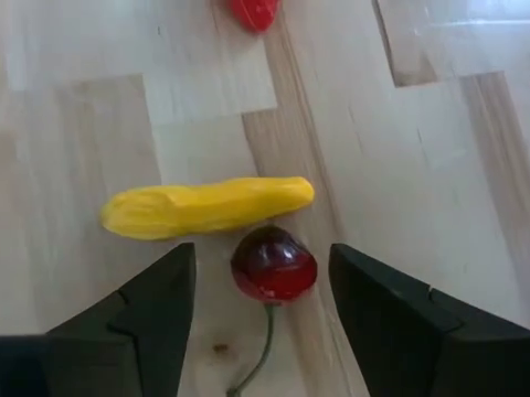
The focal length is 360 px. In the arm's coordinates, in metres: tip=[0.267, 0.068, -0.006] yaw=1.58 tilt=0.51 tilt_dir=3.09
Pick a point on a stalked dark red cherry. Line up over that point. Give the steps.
Stalked dark red cherry: at (275, 269)
Where the gripper would land: (272, 258)
Gap right in the picture ~ 0.000 m
Gap up in the picture ~ -0.003 m
Picture right, in the arm's axes = (cos(yaw), sin(yaw)) = (cos(1.58), sin(1.58)) = (-0.009, 1.000)
Picture up, in the arm's axes = (-sin(yaw), cos(yaw)) = (-1.000, -0.009)
Move = gap right * picture right + gap up * picture up = 0.000 * (-0.009, 1.000) + (-0.003) * (-1.000, -0.009) = (0.003, 0.000) m
New position = tip + move = (0.267, 0.068) + (0.003, 0.000) = (0.270, 0.068) m
Distance to move = sqrt(0.003**2 + 0.000**2) = 0.003 m
Lined up to begin with (within 0.02 m)? 0.003 < 0.02, so yes
